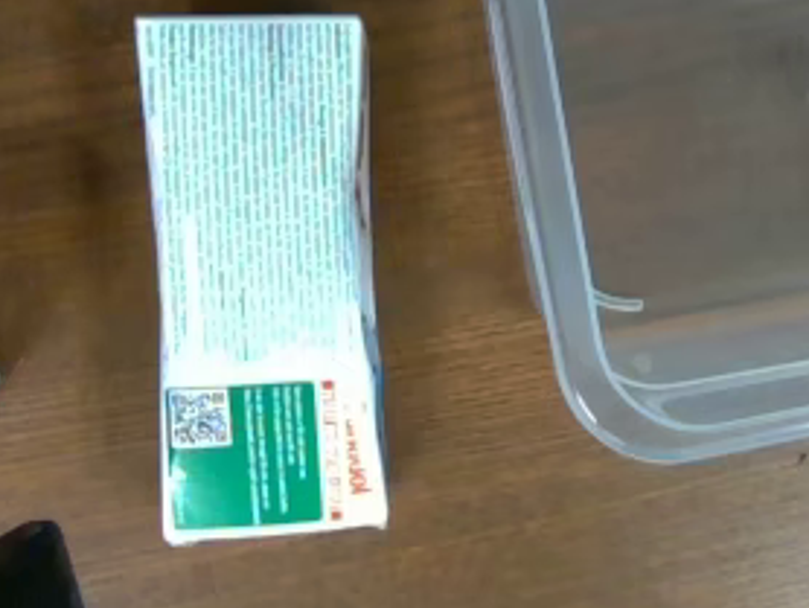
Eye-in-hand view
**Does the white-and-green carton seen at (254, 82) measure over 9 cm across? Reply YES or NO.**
NO

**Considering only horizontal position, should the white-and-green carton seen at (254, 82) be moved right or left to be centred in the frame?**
right

